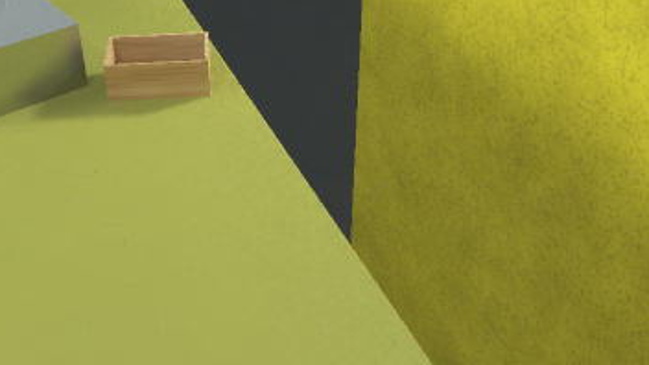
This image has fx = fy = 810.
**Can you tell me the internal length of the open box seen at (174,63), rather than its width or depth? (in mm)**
66 mm

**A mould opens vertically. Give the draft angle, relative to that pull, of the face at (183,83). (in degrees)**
0°

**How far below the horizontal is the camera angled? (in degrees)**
37°

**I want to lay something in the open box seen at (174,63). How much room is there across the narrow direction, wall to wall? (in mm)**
40 mm

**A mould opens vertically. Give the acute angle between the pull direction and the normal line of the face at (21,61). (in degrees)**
90°

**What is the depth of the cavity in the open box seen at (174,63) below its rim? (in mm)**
25 mm

